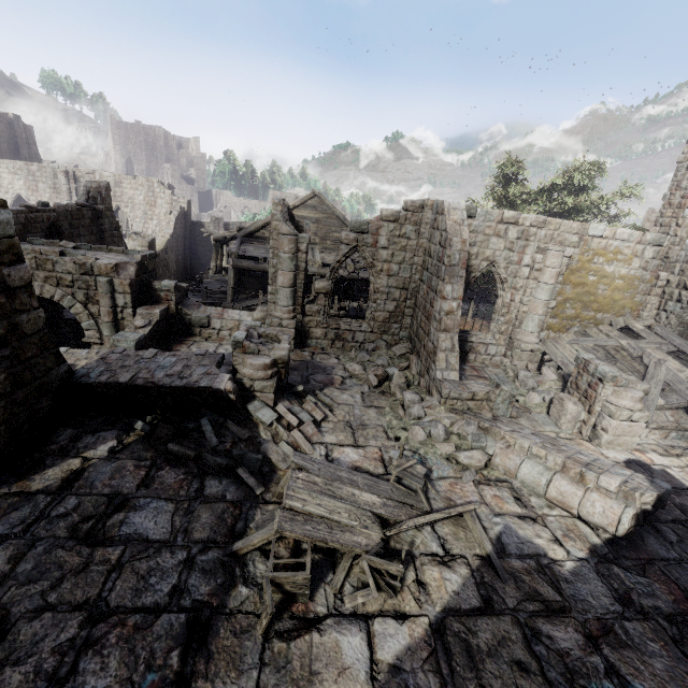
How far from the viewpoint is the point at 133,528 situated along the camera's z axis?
5637 mm

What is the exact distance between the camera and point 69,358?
8.88 m

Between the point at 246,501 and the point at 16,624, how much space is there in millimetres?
3145

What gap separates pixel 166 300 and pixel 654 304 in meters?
19.4

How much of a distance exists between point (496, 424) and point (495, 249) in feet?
24.1

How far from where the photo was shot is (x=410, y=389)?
1112cm

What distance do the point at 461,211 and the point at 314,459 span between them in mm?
9046

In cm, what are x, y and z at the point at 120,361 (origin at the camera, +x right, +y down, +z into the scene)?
(-557, 44, 859)

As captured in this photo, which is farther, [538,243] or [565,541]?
[538,243]

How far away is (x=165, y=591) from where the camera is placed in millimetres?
4785

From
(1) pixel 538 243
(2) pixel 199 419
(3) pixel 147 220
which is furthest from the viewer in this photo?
(3) pixel 147 220

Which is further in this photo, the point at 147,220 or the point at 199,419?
the point at 147,220

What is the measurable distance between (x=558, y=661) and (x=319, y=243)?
1984cm

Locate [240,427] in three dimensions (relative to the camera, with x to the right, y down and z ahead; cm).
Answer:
(-230, 184, 762)

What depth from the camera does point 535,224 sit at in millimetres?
12836

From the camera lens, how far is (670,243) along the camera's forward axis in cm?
1342

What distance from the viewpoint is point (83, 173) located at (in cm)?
3125

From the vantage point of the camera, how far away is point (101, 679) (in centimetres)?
385

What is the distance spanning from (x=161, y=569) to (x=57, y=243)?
1318cm

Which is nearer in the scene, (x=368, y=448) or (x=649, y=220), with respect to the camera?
(x=368, y=448)

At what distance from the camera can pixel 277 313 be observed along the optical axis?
12.9 meters

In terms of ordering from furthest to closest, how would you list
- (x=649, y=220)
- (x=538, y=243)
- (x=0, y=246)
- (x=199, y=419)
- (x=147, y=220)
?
1. (x=147, y=220)
2. (x=649, y=220)
3. (x=538, y=243)
4. (x=199, y=419)
5. (x=0, y=246)

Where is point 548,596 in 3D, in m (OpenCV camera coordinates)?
(3.25, 4.00, 5.45)
